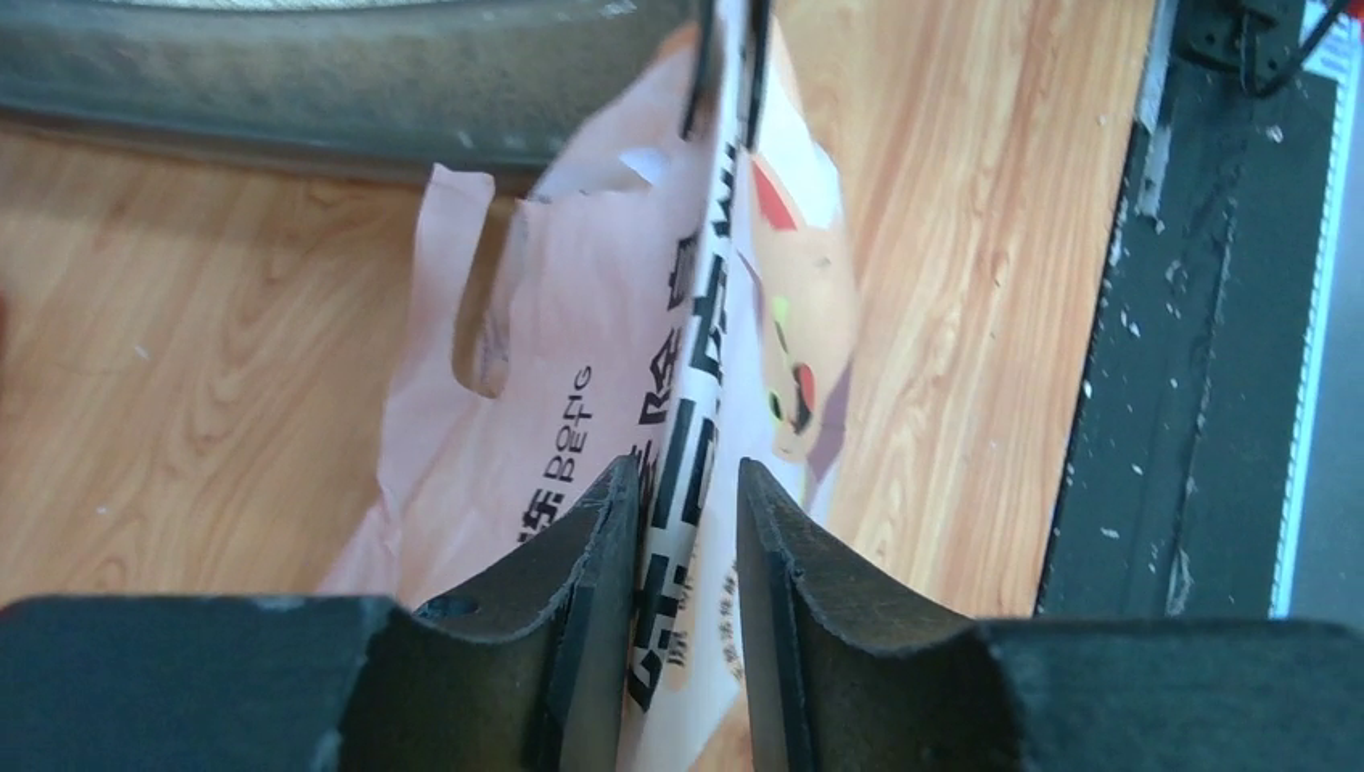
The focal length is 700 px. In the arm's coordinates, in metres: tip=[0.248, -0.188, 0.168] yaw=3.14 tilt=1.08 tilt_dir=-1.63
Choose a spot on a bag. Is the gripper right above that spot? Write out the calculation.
Bag: pixel (650, 338)
Going straight down, the gripper lands at: (687, 474)
Offset right in the image: about -0.007 m
Offset up in the image: about 0.034 m
Image right, in the arm's axes = (cos(yaw), sin(yaw)) = (cos(3.14), sin(3.14)) = (-1.000, 0.002)
Image up, in the arm's axes = (-sin(yaw), cos(yaw)) = (-0.002, -1.000)
Move = offset right * image right + offset up * image up = -0.007 * (-1.000, 0.002) + 0.034 * (-0.002, -1.000) = (0.007, -0.034) m
Goal = tip + move = (0.248, -0.188) + (0.007, -0.034) = (0.255, -0.222) m
Length of the move = sqrt(0.007^2 + (-0.034)^2) = 0.035 m
Lined up (within 0.02 m)? 0.035 >= 0.02, so no
